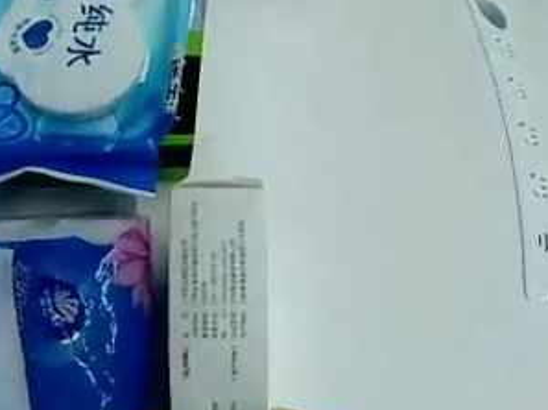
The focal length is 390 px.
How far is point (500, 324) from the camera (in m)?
0.190
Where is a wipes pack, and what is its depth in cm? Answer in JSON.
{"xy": [59, 87], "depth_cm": 13.5}
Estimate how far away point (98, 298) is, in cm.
11.3
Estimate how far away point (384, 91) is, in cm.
20.1
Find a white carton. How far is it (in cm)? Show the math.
Location: (214, 220)
Opposite edges: (170, 370), (266, 370)
Apparent size = 266 - 170 = 96 px
True size ≈ 2.7 cm
Depth = focal length · true size / apparent size = 390 · 2.7 / 96 = 11.0 cm
